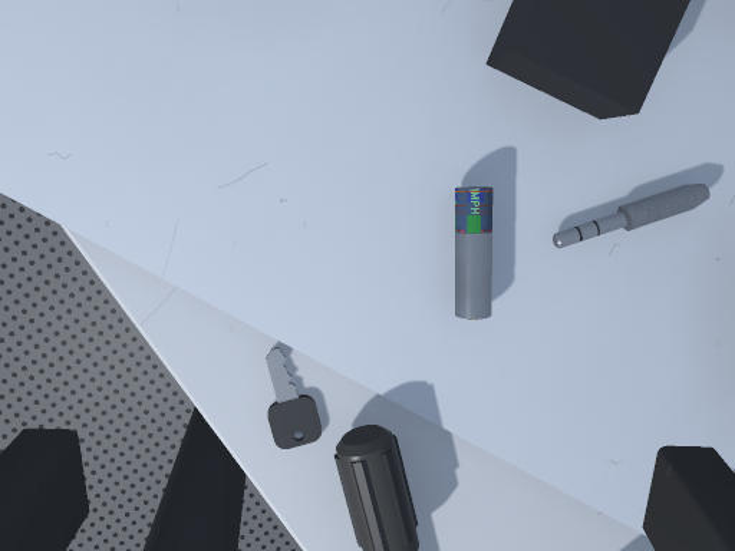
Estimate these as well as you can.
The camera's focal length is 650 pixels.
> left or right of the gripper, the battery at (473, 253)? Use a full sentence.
The battery at (473, 253) lies to the gripper's right.
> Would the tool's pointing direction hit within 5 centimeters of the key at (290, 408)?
No.
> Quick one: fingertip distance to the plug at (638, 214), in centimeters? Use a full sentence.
The Euclidean distance from the gripper fingertips to the plug at (638, 214) is 18.5 centimeters.
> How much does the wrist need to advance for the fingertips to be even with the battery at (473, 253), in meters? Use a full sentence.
The along-axis distance from the fingertips to the battery at (473, 253) works out to 0.138 meters.
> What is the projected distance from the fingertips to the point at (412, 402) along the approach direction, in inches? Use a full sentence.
Only counting the approach direction, the point at (412, 402) is forward of the fingertip plane by 5.4 inches.
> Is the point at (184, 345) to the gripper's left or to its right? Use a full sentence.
The side of the gripper that the point at (184, 345) is on is the left.
